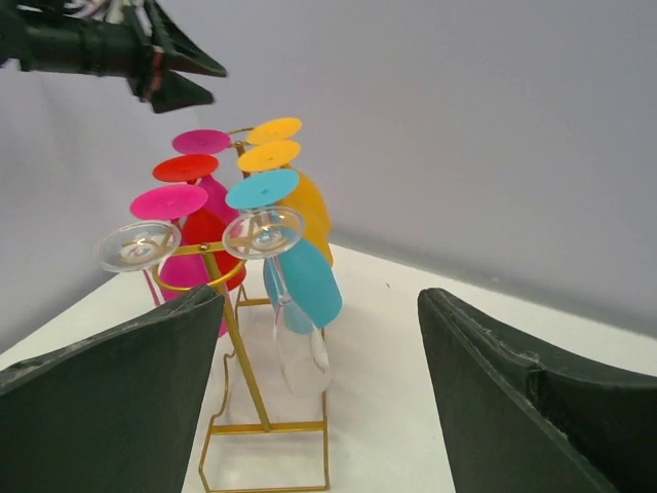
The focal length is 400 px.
> Can the camera see the rack post right now? Write 1 for yes and 0 for no.
1
> Tell me if the point at column 377, row 74 is beyond 40 cm from the camera. Write 1 for yes and 0 for no.
1
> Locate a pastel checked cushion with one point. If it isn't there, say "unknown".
unknown
